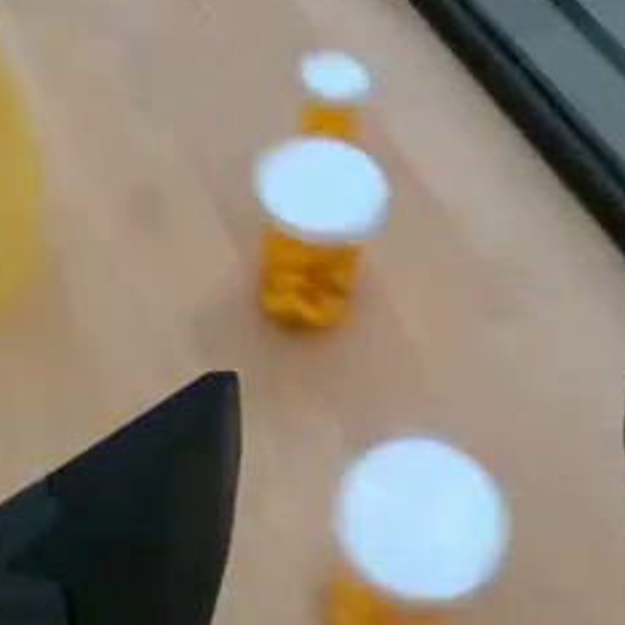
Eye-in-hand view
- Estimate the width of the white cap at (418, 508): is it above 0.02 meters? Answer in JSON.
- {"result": true}
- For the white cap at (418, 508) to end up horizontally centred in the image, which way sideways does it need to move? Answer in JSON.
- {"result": "left"}
